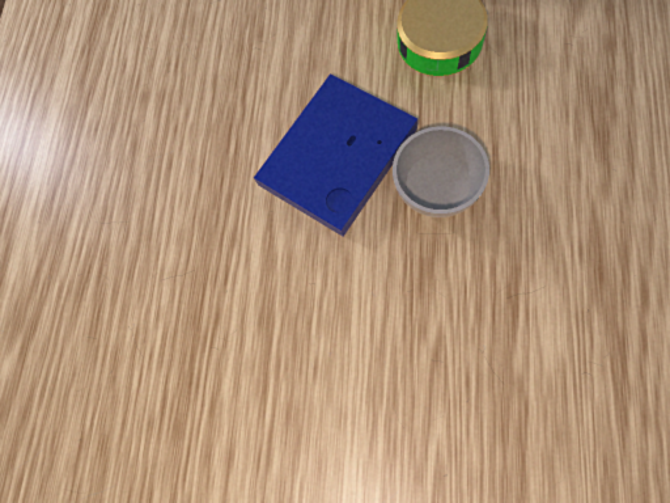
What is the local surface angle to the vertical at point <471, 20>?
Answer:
approx. 90°
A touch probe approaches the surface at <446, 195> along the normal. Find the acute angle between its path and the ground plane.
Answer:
approx. 90°
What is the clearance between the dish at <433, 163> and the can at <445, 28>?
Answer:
approx. 0.07m
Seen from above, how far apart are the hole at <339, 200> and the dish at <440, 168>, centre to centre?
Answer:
approx. 0.09m
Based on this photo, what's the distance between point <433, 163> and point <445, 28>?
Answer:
approx. 0.13m
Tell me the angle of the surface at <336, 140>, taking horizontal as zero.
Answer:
approx. 0°
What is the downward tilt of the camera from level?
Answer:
approx. 72°
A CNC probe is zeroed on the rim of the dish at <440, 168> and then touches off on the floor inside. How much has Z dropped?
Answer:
approx. 0.03m
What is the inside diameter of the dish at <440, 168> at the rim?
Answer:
approx. 0.08m
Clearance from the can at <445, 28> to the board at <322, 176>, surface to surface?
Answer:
approx. 0.05m
